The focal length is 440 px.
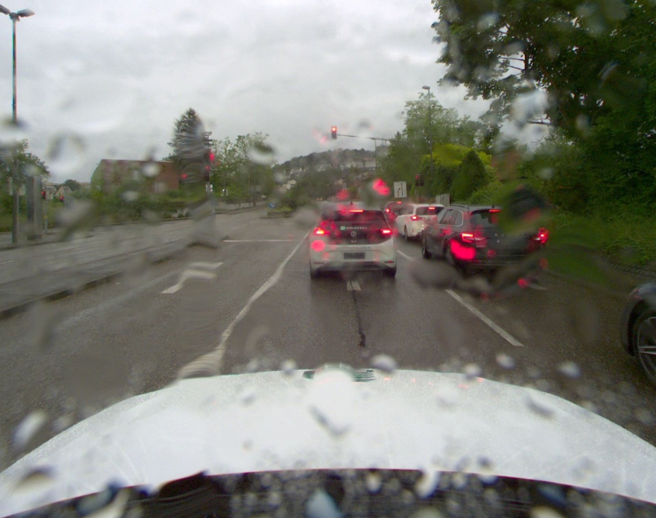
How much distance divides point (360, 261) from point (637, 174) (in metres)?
7.62

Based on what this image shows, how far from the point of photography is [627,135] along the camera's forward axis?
10653 millimetres

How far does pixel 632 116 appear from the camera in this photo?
10.3 metres

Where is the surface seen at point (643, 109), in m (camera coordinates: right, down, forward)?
(7.89, -3.67, 10.43)

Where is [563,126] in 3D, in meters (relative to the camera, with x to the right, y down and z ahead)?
(7.70, -4.28, 13.76)

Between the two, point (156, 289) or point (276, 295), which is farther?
point (156, 289)

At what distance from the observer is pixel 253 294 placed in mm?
7478

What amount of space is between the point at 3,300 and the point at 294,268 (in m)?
5.41

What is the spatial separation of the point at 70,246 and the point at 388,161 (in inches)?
1821

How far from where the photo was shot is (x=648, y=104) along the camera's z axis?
30.9 ft

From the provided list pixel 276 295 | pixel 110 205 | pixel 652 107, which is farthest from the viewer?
pixel 110 205

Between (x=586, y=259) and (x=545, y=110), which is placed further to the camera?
(x=545, y=110)

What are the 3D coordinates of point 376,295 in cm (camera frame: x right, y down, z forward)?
(94, 67, 853)

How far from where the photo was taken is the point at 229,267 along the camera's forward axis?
10.5m

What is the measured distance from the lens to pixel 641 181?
34.8 feet

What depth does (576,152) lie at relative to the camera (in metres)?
12.9

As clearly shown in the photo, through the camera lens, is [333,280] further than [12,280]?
No

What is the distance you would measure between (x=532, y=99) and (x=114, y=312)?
609 inches

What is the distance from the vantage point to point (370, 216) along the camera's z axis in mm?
8455

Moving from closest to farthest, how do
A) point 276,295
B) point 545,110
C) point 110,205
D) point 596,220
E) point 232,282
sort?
point 276,295 < point 232,282 < point 596,220 < point 545,110 < point 110,205

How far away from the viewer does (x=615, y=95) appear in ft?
37.7

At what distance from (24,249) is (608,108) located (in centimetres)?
2180

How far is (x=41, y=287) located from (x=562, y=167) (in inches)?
538
